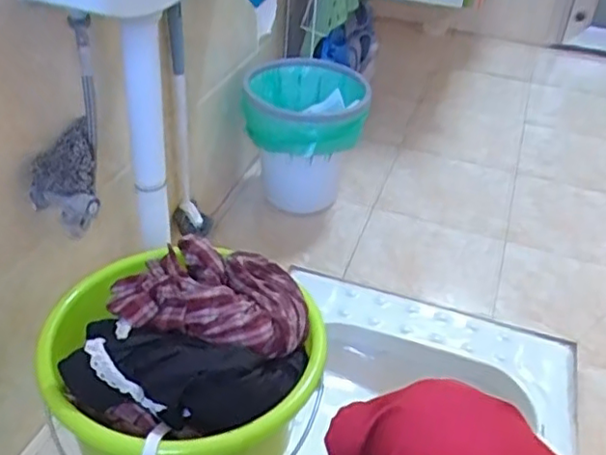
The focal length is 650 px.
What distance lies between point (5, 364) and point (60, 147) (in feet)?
0.948

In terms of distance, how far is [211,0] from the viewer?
107.1cm

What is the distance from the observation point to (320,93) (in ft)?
4.390

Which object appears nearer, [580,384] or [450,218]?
[580,384]

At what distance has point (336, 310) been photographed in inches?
46.62

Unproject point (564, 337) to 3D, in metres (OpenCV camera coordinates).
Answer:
(0.484, 0.205, 1.199)

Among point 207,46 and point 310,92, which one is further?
point 310,92

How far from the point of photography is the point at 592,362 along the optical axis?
3.840 ft

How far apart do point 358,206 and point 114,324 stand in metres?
0.799

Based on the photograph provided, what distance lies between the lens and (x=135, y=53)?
831 mm

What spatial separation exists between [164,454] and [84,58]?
1.460 feet

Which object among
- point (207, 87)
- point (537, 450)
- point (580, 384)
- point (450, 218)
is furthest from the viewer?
point (450, 218)

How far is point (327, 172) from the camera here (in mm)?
1261

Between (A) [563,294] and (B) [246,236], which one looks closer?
(A) [563,294]

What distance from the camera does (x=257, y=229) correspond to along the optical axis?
1486mm

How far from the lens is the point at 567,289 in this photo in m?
1.285

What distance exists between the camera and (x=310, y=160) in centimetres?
124.8

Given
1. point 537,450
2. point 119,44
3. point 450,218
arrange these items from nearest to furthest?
1. point 537,450
2. point 119,44
3. point 450,218

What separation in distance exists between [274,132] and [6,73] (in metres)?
0.604

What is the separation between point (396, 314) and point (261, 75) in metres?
0.528

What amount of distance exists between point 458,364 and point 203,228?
527mm

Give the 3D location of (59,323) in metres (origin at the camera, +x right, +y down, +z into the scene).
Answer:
(-0.265, 0.104, 0.702)

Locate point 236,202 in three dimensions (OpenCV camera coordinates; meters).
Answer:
(-0.150, -0.056, 1.471)
